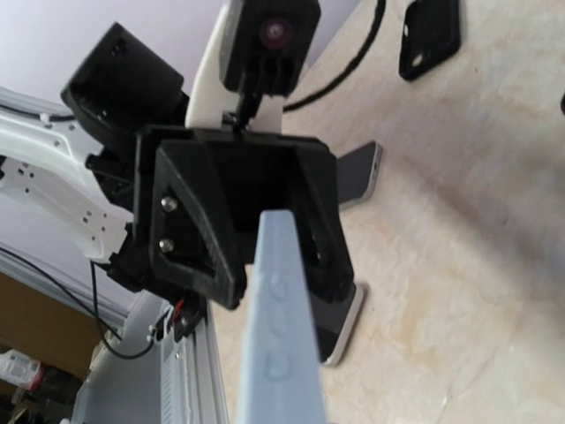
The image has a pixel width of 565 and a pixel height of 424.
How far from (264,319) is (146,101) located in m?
0.217

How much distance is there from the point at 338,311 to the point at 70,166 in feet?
0.804

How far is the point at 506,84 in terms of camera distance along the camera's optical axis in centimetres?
33.1

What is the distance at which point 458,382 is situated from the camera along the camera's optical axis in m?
0.240

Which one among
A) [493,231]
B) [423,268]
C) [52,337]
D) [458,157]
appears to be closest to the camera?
[493,231]

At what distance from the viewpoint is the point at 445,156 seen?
35.3cm

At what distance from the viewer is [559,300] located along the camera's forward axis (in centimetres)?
21.4

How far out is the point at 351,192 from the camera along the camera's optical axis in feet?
1.407

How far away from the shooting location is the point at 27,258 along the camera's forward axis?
828 mm

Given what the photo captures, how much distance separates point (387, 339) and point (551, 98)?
0.206m

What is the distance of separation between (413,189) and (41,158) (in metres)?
0.318

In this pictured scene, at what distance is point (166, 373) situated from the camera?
58.8 cm

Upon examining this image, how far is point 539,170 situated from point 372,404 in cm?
18.9

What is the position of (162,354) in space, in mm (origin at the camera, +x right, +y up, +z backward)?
(-169, -208, -632)

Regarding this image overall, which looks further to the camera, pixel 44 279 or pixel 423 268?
pixel 44 279

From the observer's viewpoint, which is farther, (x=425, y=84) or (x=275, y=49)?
(x=425, y=84)

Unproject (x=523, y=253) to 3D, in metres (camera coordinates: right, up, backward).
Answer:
(0.146, -0.025, -0.248)

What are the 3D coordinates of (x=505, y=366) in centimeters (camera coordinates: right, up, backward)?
(12.3, -8.3, -22.2)

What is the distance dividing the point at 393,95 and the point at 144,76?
0.987ft

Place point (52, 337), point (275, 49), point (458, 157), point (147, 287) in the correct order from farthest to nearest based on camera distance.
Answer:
point (52, 337) > point (147, 287) > point (458, 157) > point (275, 49)

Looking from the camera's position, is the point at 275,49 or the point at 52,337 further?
the point at 52,337

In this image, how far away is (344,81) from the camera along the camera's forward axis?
0.605 m

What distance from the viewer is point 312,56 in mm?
777
